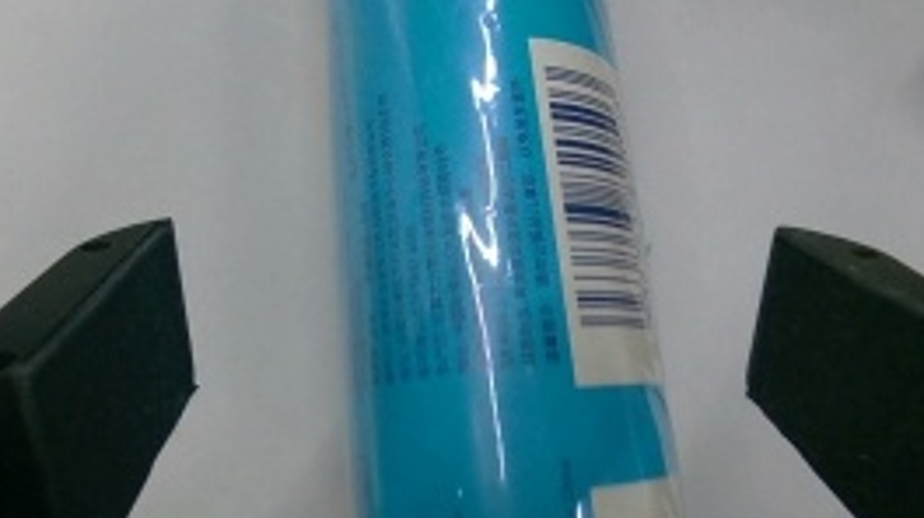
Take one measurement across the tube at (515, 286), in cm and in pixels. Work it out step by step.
True span ~ 5.0 cm
Edge pixels: (356, 295), (646, 280)
Span in pixels = sqrt((646 - 356)**2 + (295 - 280)**2) = 290 px
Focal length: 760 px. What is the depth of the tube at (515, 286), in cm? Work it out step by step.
Distance = focal length * true span / span in pixels = 760 * 5.0 / 290 = 13.1 cm
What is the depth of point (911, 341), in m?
0.076
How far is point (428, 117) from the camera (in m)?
0.131
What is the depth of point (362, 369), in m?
0.133
